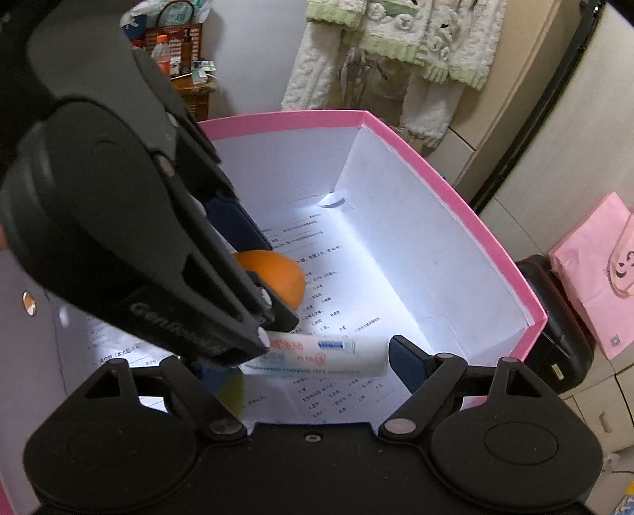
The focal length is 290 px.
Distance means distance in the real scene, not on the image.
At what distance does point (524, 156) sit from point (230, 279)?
34.19 inches

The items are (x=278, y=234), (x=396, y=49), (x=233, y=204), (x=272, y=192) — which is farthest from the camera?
(x=396, y=49)

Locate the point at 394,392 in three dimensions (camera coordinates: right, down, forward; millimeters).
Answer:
(63, 88, 207)

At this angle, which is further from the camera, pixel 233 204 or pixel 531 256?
pixel 531 256

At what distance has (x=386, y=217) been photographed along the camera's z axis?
0.774 feet

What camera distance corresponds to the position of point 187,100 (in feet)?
2.425

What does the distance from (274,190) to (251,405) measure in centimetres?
16.8

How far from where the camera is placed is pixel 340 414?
0.190m

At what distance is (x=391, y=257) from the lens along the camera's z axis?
0.810ft

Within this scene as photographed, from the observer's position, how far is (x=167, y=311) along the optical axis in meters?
0.061

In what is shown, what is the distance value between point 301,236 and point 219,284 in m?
0.190

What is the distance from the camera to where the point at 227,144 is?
17.6 centimetres

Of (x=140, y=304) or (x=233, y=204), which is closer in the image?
(x=140, y=304)

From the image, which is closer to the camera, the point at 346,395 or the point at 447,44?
the point at 346,395

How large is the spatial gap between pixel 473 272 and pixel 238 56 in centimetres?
129.5

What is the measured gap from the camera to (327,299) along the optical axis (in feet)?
0.779

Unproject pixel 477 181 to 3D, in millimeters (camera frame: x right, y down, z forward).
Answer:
(628, -357, 954)

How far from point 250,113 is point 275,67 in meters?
0.261

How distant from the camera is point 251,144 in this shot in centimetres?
18.6

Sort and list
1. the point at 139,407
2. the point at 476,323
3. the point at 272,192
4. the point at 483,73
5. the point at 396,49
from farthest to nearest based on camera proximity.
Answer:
the point at 483,73 > the point at 396,49 > the point at 272,192 > the point at 476,323 > the point at 139,407

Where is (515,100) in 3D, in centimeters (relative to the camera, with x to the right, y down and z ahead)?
(64.4, -55.5, 64.2)

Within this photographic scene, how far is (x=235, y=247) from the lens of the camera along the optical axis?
0.170 metres

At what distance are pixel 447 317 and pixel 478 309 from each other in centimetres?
3.2
